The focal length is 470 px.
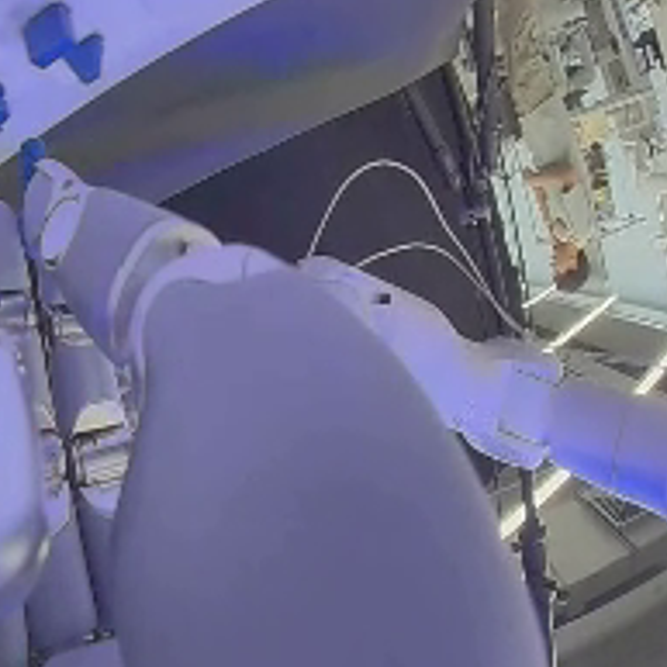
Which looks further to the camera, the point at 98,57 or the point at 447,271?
the point at 447,271

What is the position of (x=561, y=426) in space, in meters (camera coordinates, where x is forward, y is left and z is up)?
(0.490, -0.251, -0.076)

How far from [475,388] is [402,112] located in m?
0.42

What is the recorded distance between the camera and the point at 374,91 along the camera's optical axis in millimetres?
676

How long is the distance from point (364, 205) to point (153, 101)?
1.483 feet

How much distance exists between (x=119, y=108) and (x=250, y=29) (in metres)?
0.12

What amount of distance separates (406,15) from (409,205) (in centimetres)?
35.7

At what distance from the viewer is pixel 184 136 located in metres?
0.48

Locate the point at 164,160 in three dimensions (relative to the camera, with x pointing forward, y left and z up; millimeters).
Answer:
(528, 199, 172)

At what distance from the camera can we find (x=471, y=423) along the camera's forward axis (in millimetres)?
500

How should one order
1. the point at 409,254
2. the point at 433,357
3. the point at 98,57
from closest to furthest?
1. the point at 98,57
2. the point at 433,357
3. the point at 409,254

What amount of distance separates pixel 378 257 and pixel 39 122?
561 mm

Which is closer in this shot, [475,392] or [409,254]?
[475,392]

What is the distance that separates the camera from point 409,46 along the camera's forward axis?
0.53 m

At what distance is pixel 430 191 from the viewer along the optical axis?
778mm

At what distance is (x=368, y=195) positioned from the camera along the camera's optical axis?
76.2 cm

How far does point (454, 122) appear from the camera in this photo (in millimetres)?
794

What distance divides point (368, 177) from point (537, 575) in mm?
561

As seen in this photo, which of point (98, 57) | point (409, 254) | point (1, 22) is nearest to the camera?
point (1, 22)

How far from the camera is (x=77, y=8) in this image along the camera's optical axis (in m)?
0.18

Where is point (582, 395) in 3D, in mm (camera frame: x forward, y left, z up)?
(491, -276, -50)

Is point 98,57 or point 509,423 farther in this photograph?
point 509,423

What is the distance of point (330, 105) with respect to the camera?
2.090 feet
